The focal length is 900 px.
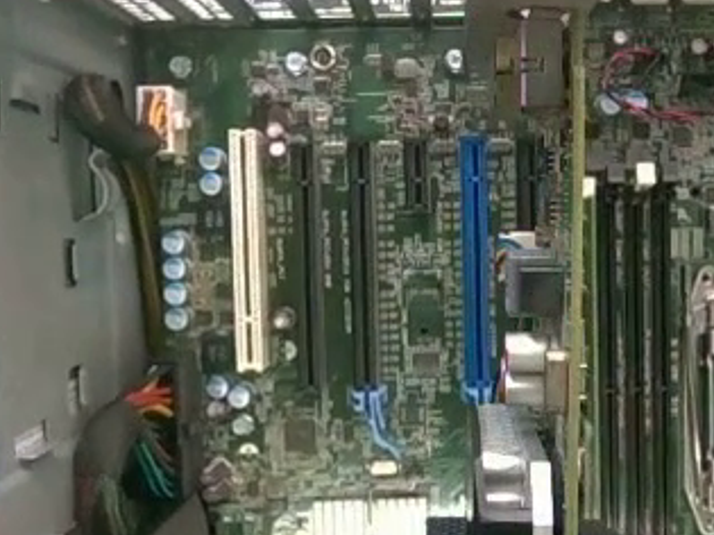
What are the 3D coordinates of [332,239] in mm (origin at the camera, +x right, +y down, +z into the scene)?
(-8, -10, 332)

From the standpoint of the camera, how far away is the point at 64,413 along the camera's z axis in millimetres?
276

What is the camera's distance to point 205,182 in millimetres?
330

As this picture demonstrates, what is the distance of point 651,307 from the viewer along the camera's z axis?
32.2 centimetres

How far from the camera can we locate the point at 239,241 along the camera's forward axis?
0.324 meters

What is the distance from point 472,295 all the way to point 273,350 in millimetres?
76

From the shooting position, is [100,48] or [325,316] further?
[325,316]

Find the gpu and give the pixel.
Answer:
(536, 391)

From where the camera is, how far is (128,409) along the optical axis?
0.289 metres

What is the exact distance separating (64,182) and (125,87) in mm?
62

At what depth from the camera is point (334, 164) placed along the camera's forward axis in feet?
1.087

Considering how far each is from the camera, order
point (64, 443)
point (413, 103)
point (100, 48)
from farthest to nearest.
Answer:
point (413, 103), point (100, 48), point (64, 443)

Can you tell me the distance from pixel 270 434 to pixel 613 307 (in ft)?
0.444

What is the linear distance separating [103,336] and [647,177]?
191 millimetres

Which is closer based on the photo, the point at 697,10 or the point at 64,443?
the point at 64,443

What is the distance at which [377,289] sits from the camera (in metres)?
0.332

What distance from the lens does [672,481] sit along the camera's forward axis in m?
0.324

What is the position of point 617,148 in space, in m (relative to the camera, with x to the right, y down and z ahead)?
(0.096, -0.044, 0.321)
